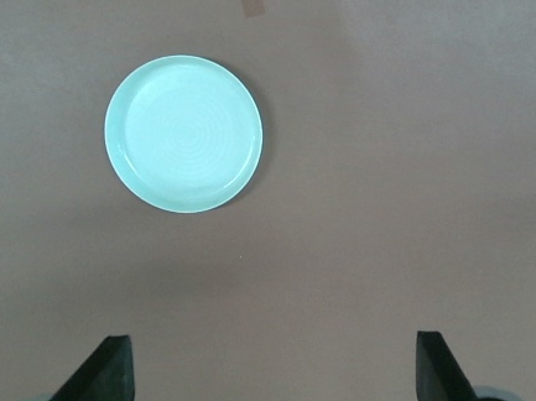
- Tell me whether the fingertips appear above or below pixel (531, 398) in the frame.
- The fingertips appear above pixel (531, 398) in the frame.
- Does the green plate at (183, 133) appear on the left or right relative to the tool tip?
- I'd say left.
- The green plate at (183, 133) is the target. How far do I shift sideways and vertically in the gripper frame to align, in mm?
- Go 138mm to the left and 60mm up.
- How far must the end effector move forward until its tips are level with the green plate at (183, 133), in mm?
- 415mm in the pointing direction.
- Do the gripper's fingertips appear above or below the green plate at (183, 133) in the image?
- In the image, the gripper's fingertips are below the green plate at (183, 133).
